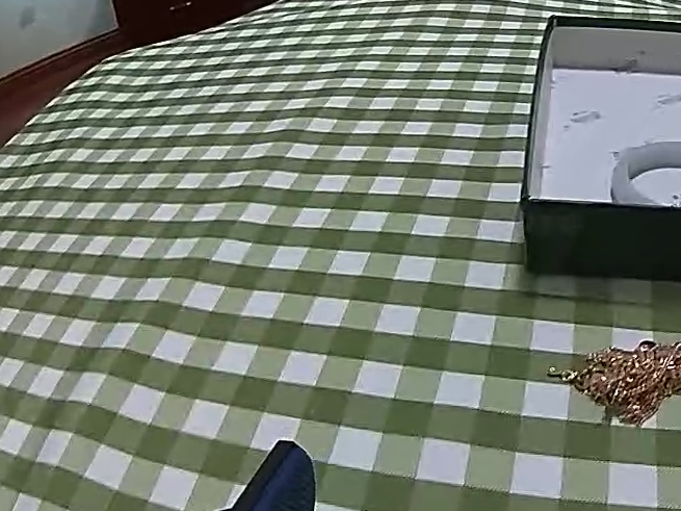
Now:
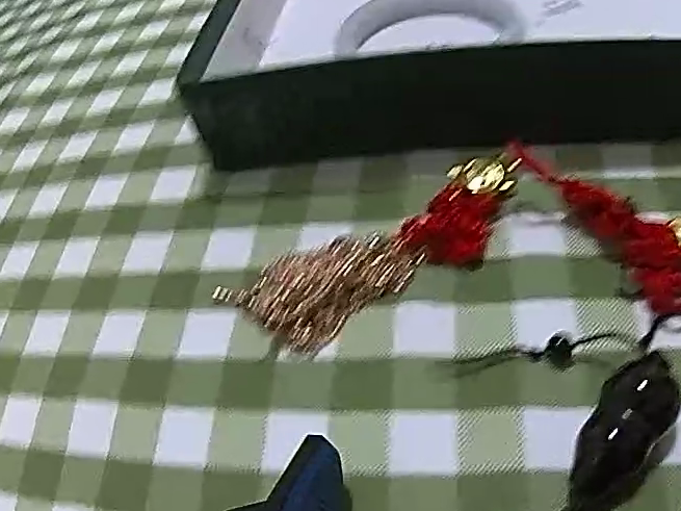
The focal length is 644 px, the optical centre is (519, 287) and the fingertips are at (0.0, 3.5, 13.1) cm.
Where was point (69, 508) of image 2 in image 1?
out of view
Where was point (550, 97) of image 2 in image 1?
out of view
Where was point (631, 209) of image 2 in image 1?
out of view
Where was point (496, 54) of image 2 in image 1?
out of view
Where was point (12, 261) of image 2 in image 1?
[320, 311]
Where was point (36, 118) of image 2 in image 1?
[309, 183]
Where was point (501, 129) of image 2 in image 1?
out of view
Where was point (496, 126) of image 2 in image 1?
out of view
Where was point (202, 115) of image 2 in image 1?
[530, 227]
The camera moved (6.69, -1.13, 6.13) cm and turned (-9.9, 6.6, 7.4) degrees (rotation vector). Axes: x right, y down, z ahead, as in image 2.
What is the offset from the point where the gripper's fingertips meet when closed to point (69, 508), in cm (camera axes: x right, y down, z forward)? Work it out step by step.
Same point in image 1: out of view, so can't triangulate
Depth by eye: about 12.0 cm
Right of the camera: about -10.9 cm
Down from the camera: about 5.3 cm
From the fingertips = (right, down, depth) - fingertips = (-10.9, 5.3, 12.0) - (0.0, 3.5, 13.1) = (-10.9, 1.8, -1.1) cm
Is that point where the fingertips would close? no
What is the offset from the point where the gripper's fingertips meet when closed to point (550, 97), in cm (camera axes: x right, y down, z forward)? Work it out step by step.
Same point in image 1: out of view, so can't triangulate
Depth by eye: about 17.6 cm
Right of the camera: about 0.9 cm
Down from the camera: about -5.4 cm
From the fingertips = (right, down, depth) - fingertips = (0.9, -5.4, 17.6) - (0.0, 3.5, 13.1) = (0.9, -8.9, 4.5) cm
Is that point where the fingertips would close? no
